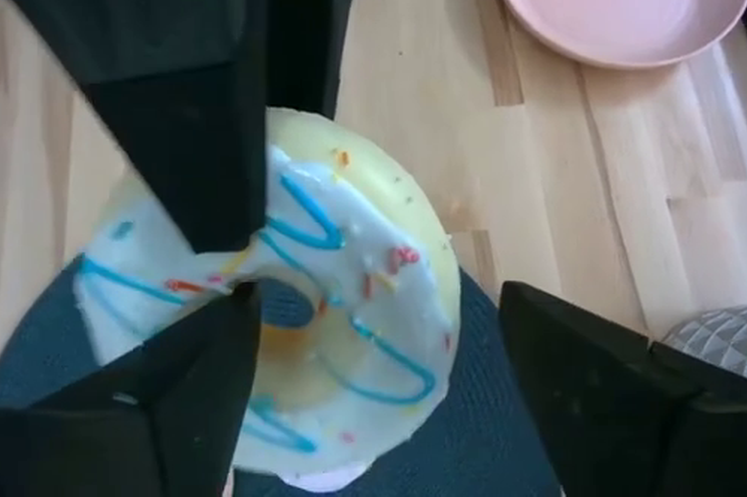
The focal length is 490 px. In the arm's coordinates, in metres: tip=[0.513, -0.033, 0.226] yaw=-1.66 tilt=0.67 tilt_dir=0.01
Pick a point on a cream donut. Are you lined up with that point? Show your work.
Cream donut: pixel (353, 370)
Going straight down, the gripper lands at: (391, 308)
Gap right in the picture ≈ -0.008 m
Gap up in the picture ≈ -0.014 m
Picture right, in the arm's axes = (cos(yaw), sin(yaw)) = (cos(-1.66), sin(-1.66)) = (-0.089, -0.996)
Picture up, in the arm's axes = (-sin(yaw), cos(yaw)) = (0.996, -0.089)
Move = gap right × picture right + gap up × picture up = -0.008 × (-0.089, -0.996) + (-0.014) × (0.996, -0.089) = (-0.013, 0.009) m
New position = tip + move = (0.513, -0.033) + (-0.013, 0.009) = (0.500, -0.024) m
Distance to move = √((-0.013)² + 0.009²) = 0.016 m
Lined up (within 0.02 m)? 0.016 < 0.02, so yes
